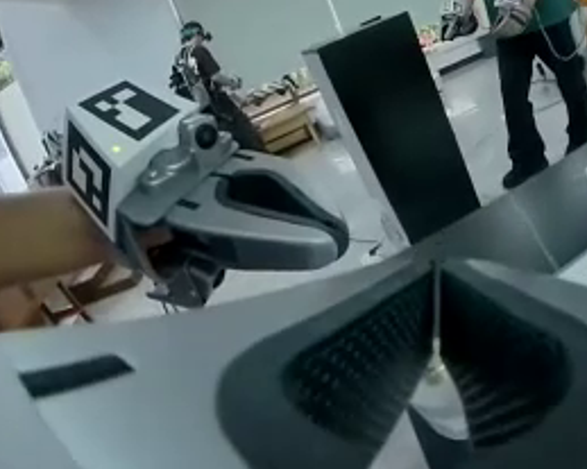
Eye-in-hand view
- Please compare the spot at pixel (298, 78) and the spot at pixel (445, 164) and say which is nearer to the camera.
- The spot at pixel (445, 164) is nearer the lens.
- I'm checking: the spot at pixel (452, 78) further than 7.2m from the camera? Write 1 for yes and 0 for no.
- 0
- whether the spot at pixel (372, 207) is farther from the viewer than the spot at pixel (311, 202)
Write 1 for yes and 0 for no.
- 1
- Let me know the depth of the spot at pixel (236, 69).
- It's 3.95m away.
